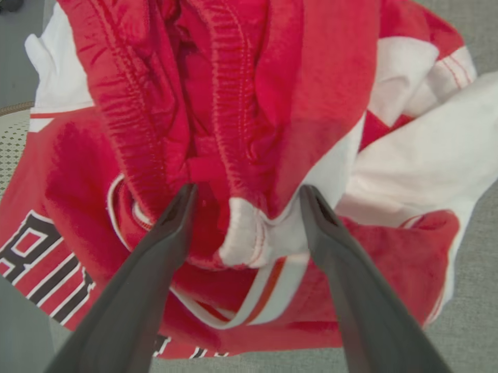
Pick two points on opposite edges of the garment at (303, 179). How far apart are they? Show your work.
Real span ~ 25.9 cm
Endpoints: (11, 179), (496, 179)
Apparent span = 496 - 11 = 485 px
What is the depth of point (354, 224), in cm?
10.1
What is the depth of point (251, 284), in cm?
10.1
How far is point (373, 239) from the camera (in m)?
0.096
